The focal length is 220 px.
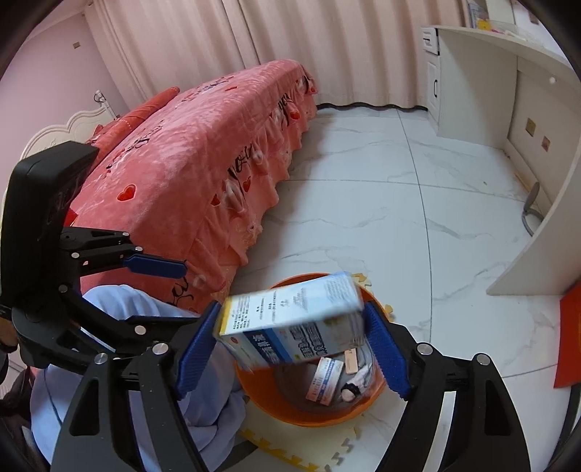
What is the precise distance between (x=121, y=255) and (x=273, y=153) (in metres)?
0.759

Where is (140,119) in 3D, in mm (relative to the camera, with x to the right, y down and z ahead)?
(-999, -852, 1077)

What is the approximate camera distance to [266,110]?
72.1cm

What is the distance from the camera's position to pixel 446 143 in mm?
990

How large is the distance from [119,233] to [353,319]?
21.0cm

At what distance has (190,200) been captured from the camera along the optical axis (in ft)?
1.549

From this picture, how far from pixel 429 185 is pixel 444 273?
0.444 meters

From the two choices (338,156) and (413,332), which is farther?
(338,156)

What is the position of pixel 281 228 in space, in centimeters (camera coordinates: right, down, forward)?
(-3.2, -7.1, 88.8)

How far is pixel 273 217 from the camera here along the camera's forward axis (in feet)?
3.067

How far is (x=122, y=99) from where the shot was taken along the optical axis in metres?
1.614

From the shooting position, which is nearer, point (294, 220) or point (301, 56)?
point (294, 220)

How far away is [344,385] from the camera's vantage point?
0.430 m

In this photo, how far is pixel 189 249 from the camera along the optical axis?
487mm

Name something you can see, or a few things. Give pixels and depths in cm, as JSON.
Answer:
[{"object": "orange bin", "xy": [378, 392], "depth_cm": 22.1}]

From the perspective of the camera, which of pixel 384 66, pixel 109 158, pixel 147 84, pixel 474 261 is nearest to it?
pixel 474 261

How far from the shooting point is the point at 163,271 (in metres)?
0.181

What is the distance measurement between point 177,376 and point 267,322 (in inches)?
1.90
